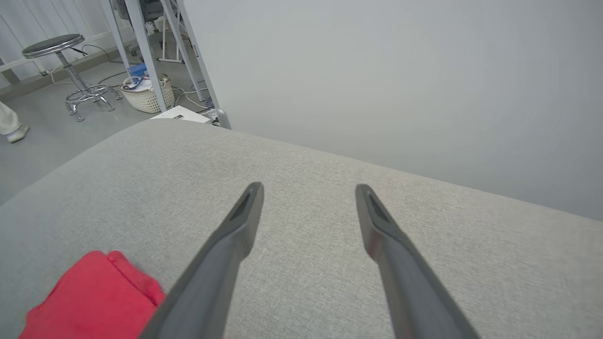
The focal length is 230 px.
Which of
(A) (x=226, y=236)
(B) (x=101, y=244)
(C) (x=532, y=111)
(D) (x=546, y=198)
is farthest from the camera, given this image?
(D) (x=546, y=198)

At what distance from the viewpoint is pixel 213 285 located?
6.4 centimetres

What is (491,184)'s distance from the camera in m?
0.518

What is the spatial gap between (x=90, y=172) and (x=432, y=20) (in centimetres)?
68.4

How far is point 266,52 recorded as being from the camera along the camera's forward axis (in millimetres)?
593

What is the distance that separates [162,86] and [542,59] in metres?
1.526

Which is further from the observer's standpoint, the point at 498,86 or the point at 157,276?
the point at 498,86

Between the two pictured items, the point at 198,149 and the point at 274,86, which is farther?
the point at 274,86

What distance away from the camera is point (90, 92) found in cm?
147.3

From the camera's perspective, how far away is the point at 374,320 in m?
0.214

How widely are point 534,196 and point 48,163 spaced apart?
6.413ft

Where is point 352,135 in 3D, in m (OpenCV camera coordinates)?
(0.141, -0.087, 0.626)

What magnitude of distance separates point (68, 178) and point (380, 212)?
1.922 ft

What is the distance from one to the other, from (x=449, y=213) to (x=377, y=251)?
0.285 m

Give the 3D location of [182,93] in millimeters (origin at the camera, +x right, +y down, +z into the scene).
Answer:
(-820, -510, 1590)

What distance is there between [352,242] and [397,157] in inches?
15.46

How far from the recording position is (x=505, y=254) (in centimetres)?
25.3

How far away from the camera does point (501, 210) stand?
30.7cm

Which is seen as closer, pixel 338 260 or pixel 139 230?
pixel 338 260

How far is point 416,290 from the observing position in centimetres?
6.1

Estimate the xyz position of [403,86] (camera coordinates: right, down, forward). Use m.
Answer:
(0.215, -0.169, 0.481)

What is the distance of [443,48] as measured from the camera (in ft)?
1.330

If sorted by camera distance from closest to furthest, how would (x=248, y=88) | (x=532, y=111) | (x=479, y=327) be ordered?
(x=479, y=327) → (x=532, y=111) → (x=248, y=88)
